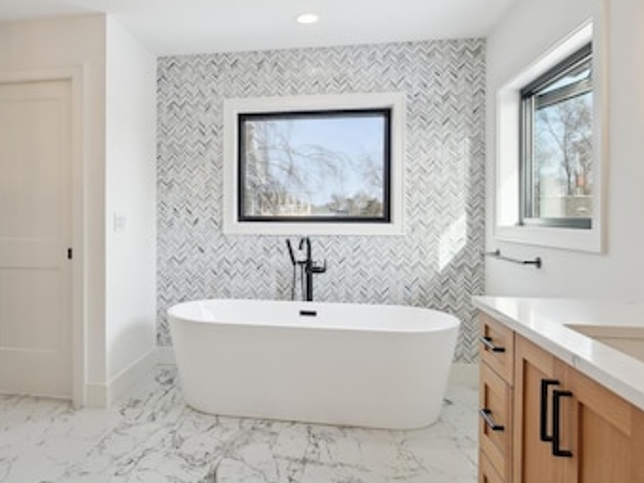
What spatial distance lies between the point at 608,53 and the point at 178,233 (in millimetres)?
2933

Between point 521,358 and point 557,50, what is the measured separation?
1.81m

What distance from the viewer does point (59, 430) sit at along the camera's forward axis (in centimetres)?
271

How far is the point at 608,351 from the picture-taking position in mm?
1240

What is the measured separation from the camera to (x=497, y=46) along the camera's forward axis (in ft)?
11.8

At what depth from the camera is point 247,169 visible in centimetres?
408

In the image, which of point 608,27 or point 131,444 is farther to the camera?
point 131,444

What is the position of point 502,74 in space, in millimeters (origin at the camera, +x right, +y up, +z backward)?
(1102, 1058, -3469)

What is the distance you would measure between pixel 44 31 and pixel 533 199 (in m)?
3.21

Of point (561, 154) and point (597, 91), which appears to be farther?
point (561, 154)

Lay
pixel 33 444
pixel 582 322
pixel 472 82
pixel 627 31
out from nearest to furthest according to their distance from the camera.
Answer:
pixel 582 322
pixel 627 31
pixel 33 444
pixel 472 82

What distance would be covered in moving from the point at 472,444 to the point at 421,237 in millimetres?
1483

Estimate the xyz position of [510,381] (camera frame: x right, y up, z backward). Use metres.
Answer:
(0.52, -0.40, -1.62)

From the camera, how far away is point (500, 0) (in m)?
3.18

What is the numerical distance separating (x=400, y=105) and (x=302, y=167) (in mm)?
857

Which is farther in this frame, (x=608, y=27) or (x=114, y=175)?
(x=114, y=175)

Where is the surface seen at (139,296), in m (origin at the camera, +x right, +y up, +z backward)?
(-1.36, -0.40, -3.66)

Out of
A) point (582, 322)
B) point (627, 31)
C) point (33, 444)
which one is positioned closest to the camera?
point (582, 322)

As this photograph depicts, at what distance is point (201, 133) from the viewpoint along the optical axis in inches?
155

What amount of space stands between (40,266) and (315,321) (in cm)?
188

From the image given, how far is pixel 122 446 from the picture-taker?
2599 mm

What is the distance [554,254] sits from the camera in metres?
2.76

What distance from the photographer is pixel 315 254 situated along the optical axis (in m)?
3.96
